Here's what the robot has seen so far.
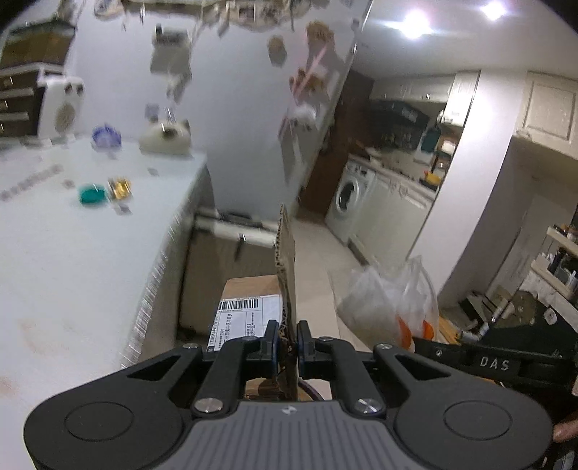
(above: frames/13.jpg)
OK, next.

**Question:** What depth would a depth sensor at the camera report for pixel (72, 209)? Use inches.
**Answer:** 11.9

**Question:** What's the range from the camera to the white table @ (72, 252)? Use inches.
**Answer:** 9.1

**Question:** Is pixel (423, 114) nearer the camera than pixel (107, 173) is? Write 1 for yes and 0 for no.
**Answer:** 0

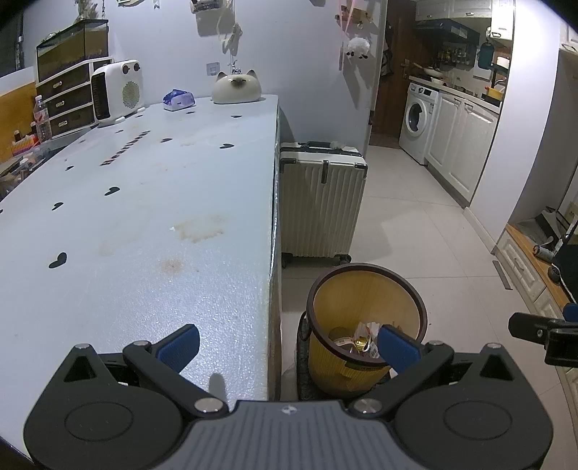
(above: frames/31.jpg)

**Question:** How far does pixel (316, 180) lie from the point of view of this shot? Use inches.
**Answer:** 38.9

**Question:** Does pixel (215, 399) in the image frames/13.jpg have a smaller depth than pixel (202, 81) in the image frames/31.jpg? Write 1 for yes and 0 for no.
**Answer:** 1

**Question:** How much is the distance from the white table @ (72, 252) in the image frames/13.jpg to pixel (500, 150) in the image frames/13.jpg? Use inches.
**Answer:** 72.8

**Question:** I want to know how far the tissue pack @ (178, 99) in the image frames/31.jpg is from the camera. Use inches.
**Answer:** 29.0

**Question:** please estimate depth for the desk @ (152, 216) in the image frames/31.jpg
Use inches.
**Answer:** 11.3

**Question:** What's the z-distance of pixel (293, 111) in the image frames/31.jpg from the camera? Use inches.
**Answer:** 39.5

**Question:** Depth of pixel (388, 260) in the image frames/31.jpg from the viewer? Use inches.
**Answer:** 53.3

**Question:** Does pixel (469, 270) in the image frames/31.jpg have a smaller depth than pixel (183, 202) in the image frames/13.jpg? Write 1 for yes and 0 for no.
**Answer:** 0

